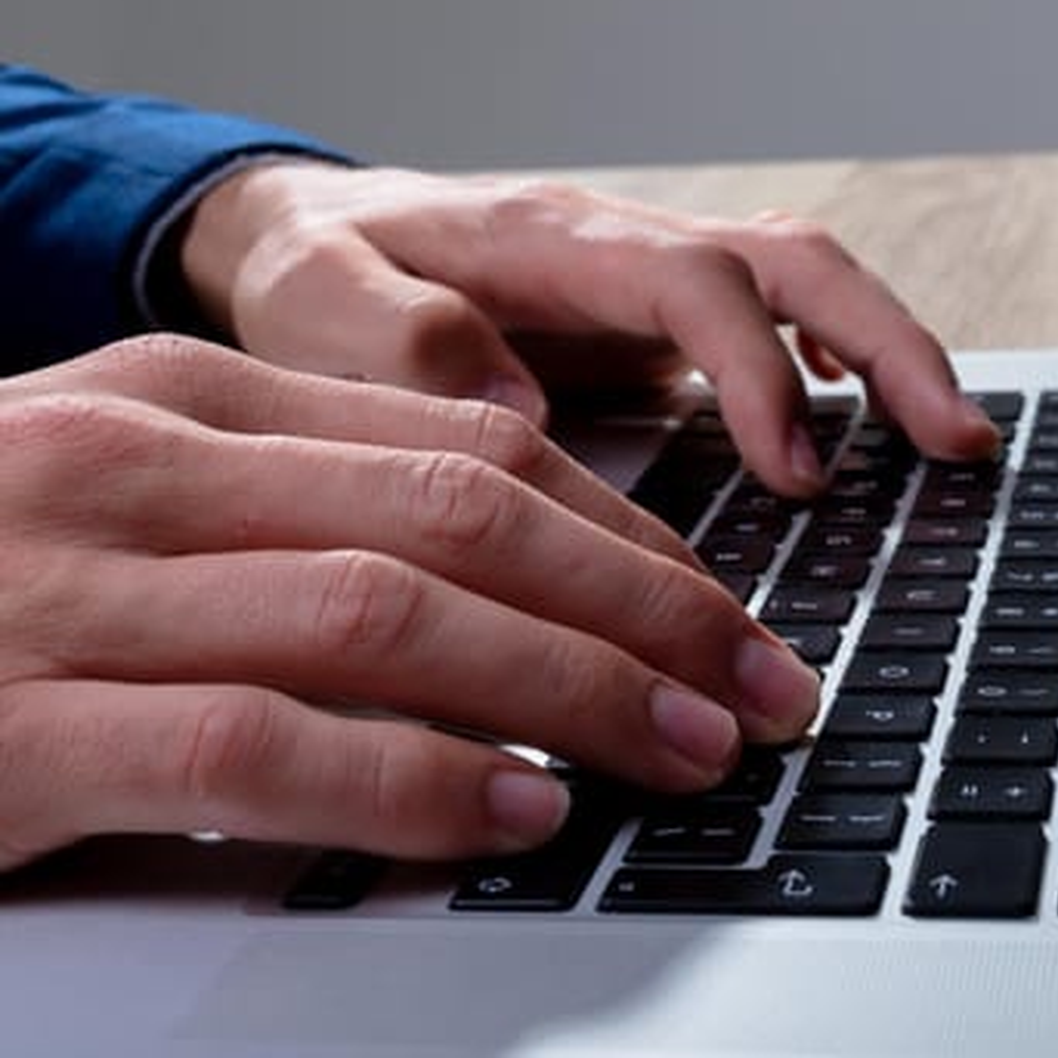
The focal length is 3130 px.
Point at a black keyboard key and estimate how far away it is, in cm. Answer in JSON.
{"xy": [756, 889], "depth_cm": 36.9}
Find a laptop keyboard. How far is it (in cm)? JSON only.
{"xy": [914, 688], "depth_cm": 42.4}
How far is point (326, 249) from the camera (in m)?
0.577
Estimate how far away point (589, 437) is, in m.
0.576
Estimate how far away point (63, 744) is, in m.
0.381
